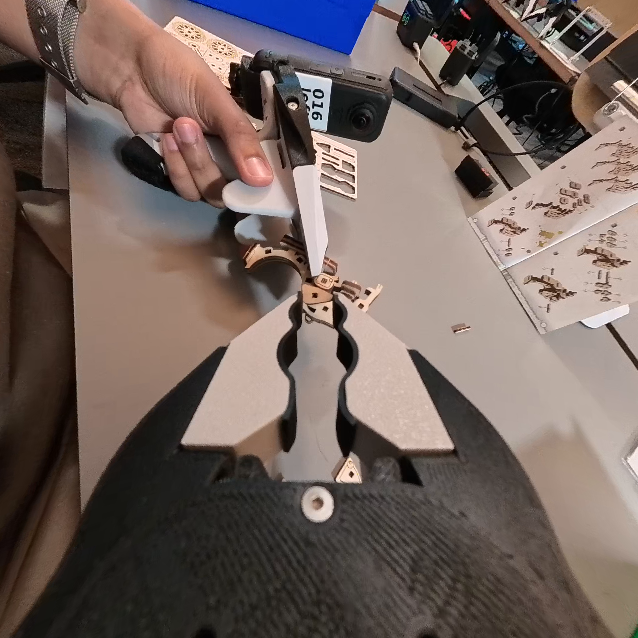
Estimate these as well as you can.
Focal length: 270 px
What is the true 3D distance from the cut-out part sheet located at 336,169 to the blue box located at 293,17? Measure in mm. Around 285 mm, point to point.
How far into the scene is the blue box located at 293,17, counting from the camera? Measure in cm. Somewhere near 38.8 cm.
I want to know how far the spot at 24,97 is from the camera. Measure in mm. I'd estimate 987 mm.
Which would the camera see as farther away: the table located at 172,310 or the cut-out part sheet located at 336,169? The cut-out part sheet.
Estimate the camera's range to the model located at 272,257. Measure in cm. 17.7 cm from the camera.
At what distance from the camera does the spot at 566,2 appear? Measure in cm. Close to 127.0 cm.
